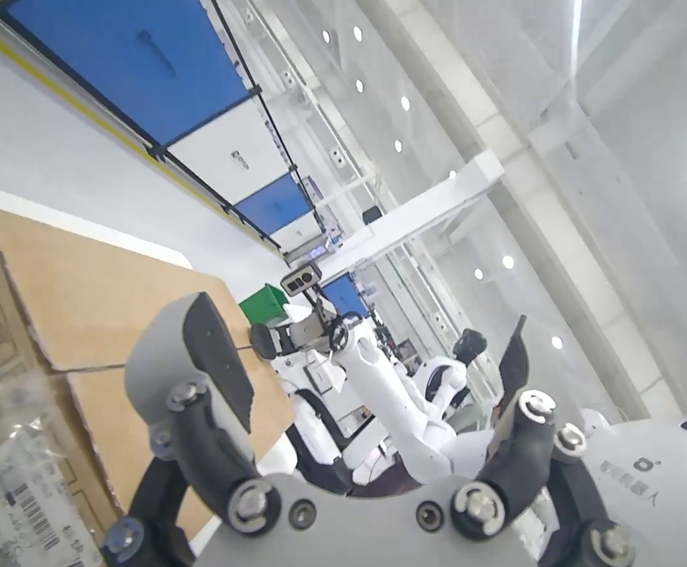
> Is it the spot at pixel (177, 275) or the spot at pixel (63, 452) that's closer to the camera?
The spot at pixel (63, 452).
> Depth check: is the spot at pixel (232, 151) in front of the spot at pixel (436, 280) from the camera's point of view?
Yes.
> Camera-to-spot at pixel (523, 352) range in millimeters?
97 millimeters.
> please estimate depth for the spot at pixel (286, 169)
In millimeters, please.
3816 millimeters.
> Give me the depth of the spot at pixel (584, 483). In millimeters, please.
66 millimeters.
> How far does the spot at pixel (232, 151) sit from the spot at pixel (436, 280) in millimeters?
5223 millimeters.
